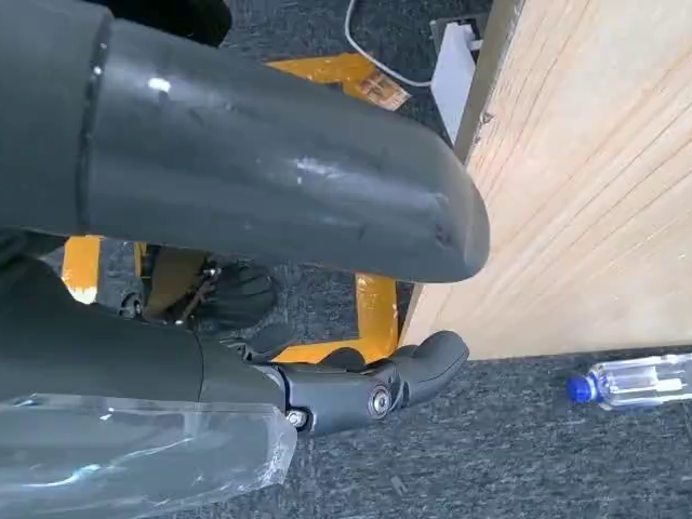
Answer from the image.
Find the table and give the pixel. -> (x=639, y=216)
How far away does the surface at (x=680, y=37) sit from the point where this was shot? Answer in centimeters. -> 10.5
